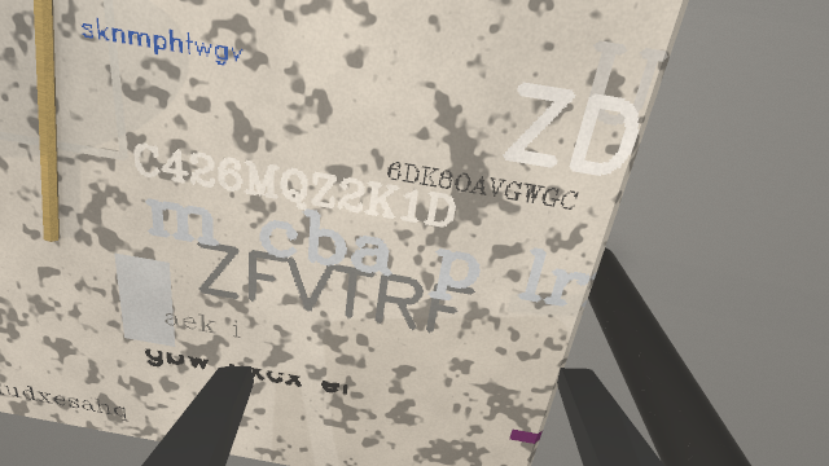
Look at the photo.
The driver bit is on the left or the right of the end effector? Left.
The surface at (251, 206) or the surface at (113, 188) — which is the hand nearer to? The surface at (251, 206).
How far would the fingers have to move in a straight line to touch the surface at (1, 95)? ~12.4 cm.
